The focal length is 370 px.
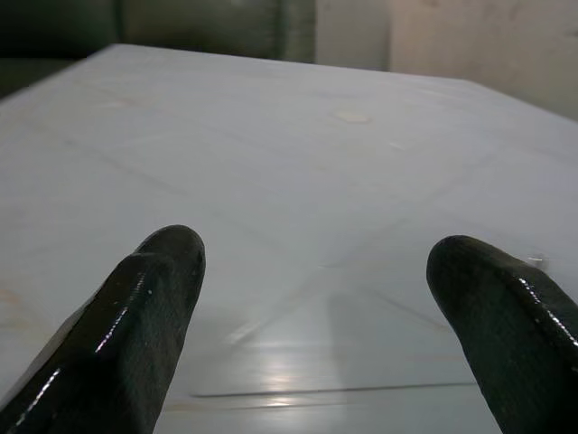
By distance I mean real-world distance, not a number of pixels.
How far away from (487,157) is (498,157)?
14 mm

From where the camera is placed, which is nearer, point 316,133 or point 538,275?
point 538,275

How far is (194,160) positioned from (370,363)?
0.214 metres

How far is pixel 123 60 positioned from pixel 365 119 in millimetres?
440

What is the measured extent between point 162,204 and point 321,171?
13.1 centimetres

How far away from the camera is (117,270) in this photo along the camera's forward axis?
7.0 centimetres

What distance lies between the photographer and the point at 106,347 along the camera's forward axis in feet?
0.186

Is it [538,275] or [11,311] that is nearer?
[538,275]

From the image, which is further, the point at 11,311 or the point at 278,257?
the point at 278,257

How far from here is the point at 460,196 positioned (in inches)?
11.47

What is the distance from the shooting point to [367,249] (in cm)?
21.7

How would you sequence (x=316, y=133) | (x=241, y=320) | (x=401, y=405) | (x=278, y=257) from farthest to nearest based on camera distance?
(x=316, y=133)
(x=278, y=257)
(x=241, y=320)
(x=401, y=405)

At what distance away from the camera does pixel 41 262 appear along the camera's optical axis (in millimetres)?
181

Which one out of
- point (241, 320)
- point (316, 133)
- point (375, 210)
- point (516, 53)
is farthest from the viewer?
point (516, 53)

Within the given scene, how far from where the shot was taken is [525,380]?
66mm

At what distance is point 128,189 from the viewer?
24.7cm

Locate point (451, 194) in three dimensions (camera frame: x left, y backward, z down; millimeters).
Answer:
(-126, -293, -19)

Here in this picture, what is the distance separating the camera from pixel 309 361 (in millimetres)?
148

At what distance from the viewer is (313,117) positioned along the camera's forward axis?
0.430 metres

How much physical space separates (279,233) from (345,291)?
57mm

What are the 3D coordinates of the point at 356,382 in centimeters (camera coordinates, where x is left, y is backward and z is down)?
(-2.5, -14.2, 6.3)

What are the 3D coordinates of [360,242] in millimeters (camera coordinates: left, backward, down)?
(-41, -222, 15)

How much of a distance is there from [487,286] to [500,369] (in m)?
0.016
